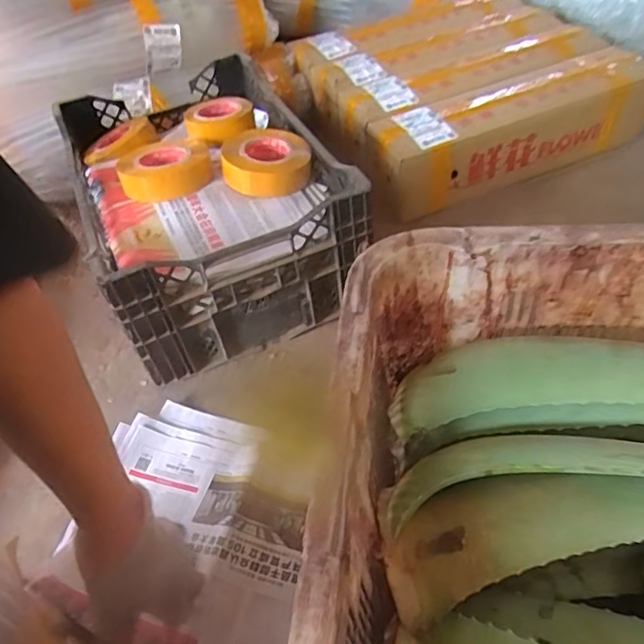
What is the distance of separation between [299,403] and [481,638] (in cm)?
48.0

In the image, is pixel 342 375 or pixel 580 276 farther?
pixel 580 276

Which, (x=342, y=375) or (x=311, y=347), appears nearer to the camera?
(x=342, y=375)

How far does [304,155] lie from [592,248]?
0.572 m

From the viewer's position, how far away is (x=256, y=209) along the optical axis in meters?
0.870

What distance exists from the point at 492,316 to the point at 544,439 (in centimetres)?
13.7

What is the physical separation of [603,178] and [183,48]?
1.007 m

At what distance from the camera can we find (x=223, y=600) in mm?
619

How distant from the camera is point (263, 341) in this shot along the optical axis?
2.960ft

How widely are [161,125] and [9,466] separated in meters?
0.750

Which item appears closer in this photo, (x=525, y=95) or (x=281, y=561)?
(x=281, y=561)

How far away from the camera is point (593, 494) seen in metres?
0.425

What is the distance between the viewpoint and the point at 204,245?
0.831 meters

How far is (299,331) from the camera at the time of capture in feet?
3.019

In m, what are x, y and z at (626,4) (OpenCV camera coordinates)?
(0.827, -0.861, 1.499)

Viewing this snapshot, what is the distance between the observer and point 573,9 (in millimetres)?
1646

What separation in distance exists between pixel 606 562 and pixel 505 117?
867 millimetres

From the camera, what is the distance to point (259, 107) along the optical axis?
1.114 m

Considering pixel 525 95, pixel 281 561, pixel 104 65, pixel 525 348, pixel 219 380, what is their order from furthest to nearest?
pixel 104 65 → pixel 525 95 → pixel 219 380 → pixel 281 561 → pixel 525 348

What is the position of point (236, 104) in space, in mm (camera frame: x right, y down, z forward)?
(-160, -409, 1042)

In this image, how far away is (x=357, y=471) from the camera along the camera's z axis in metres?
0.407

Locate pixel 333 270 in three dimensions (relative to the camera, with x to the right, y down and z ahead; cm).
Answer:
(1.9, -8.2, 86.7)

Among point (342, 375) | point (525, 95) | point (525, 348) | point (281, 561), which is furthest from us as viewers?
point (525, 95)
